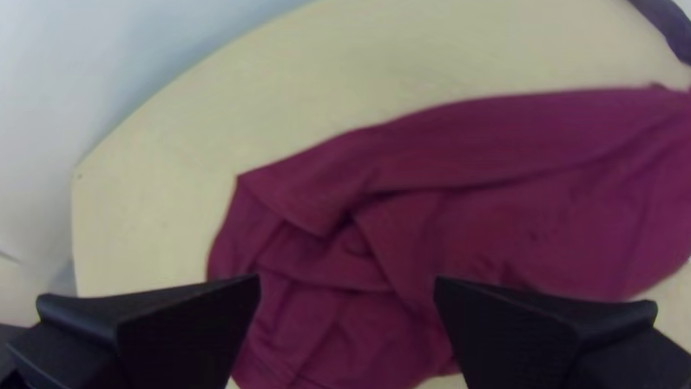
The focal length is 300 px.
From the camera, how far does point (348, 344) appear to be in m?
0.185

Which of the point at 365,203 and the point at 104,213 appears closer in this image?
the point at 365,203

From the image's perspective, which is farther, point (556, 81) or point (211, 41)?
point (211, 41)

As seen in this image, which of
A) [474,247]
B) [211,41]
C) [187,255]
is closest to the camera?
[474,247]

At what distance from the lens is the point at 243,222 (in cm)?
23.0

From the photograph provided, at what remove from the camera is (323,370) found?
0.594 ft

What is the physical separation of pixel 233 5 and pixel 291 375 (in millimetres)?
403

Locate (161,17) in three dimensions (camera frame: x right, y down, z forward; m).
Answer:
(-0.222, -0.217, 0.265)

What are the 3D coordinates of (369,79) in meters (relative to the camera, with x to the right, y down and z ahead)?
(0.022, -0.105, 0.259)

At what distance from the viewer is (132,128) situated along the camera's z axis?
12.24 inches

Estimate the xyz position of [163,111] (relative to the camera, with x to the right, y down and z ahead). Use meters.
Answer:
(-0.220, -0.103, 0.305)

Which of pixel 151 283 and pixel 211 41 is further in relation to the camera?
pixel 211 41

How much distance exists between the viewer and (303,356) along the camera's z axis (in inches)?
7.33

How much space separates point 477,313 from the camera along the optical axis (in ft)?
0.248

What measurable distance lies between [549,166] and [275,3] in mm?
368

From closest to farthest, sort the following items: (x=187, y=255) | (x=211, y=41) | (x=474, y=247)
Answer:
(x=474, y=247) → (x=187, y=255) → (x=211, y=41)

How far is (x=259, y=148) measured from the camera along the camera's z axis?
254mm

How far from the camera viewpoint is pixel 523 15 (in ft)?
0.872

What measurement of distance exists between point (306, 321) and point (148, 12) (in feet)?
1.228

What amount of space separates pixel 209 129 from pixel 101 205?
7.17 inches

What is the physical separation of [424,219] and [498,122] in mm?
107

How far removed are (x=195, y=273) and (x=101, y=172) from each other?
23.4cm

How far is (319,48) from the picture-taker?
287mm
